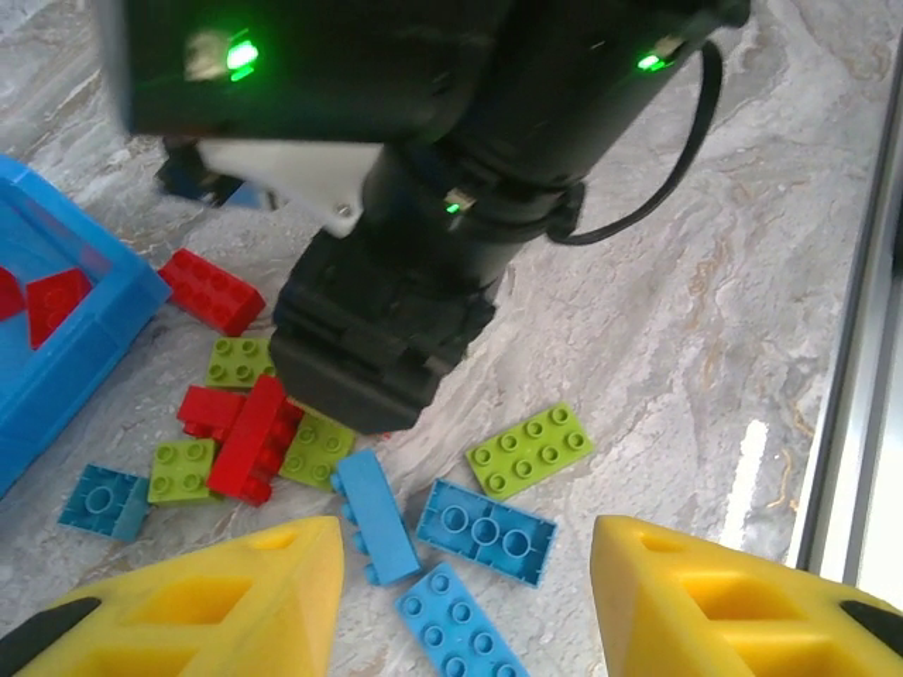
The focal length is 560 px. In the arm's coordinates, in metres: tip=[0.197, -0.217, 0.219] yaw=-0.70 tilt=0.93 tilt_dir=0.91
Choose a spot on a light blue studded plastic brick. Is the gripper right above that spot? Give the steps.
Light blue studded plastic brick: at (459, 641)
Going straight down, the gripper lands at: (487, 603)
Gap right in the image ≈ -0.013 m
Gap up in the image ≈ -0.017 m
Image right, in the arm's axes = (cos(yaw), sin(yaw)) = (cos(-0.70), sin(-0.70)) = (0.765, -0.644)
Image up, in the arm's axes = (-sin(yaw), cos(yaw)) = (0.644, 0.765)
Move = gap right * image right + gap up * image up = -0.013 * (0.765, -0.644) + (-0.017) * (0.644, 0.765) = (-0.021, -0.005) m
Goal = tip + move = (0.197, -0.217) + (-0.021, -0.005) = (0.176, -0.222) m
Length of the move = sqrt((-0.021)^2 + (-0.005)^2) = 0.022 m
Lined up (within 0.02 m)? 0.022 >= 0.02, so no
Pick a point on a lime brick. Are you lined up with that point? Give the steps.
Lime brick: at (550, 440)
Going straight down, the gripper lands at: (487, 603)
Gap right in the image ≈ 0.035 m
Gap up in the image ≈ 0.081 m
Image right, in the arm's axes = (cos(yaw), sin(yaw)) = (cos(-0.70), sin(-0.70)) = (0.765, -0.644)
Image up, in the arm's axes = (-sin(yaw), cos(yaw)) = (0.644, 0.765)
Move = gap right * image right + gap up * image up = 0.035 * (0.765, -0.644) + 0.081 * (0.644, 0.765) = (0.079, 0.039) m
Goal = tip + move = (0.197, -0.217) + (0.079, 0.039) = (0.276, -0.178) m
Length of the move = sqrt(0.079^2 + 0.039^2) = 0.088 m
Lined up (within 0.02 m)? 0.088 >= 0.02, so no
